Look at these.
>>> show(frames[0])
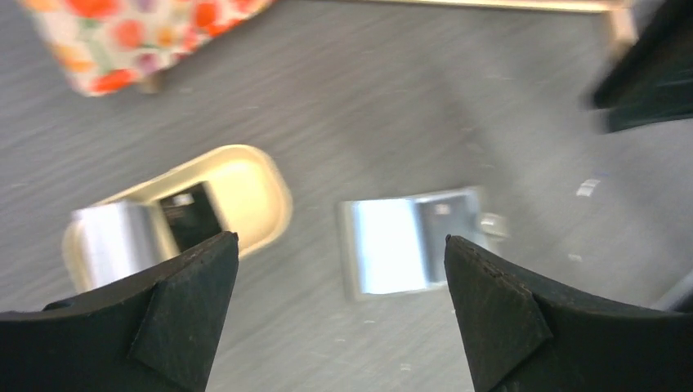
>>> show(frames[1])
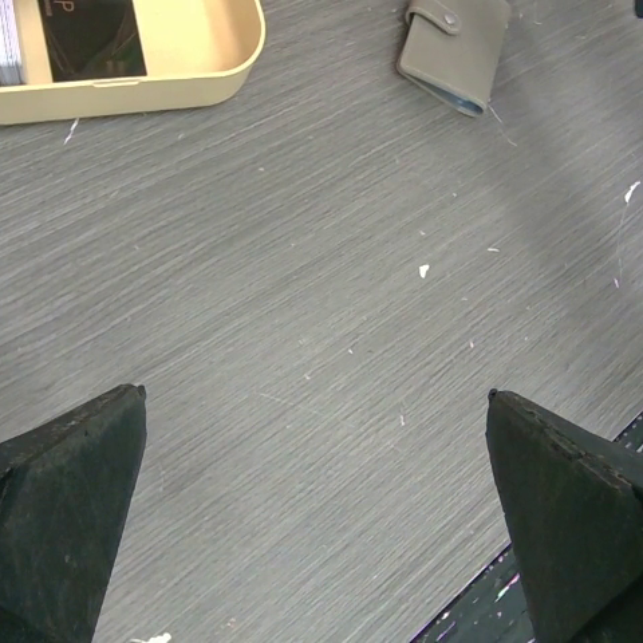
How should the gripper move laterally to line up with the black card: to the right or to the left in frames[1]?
Left
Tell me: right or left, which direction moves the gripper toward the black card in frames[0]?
Left
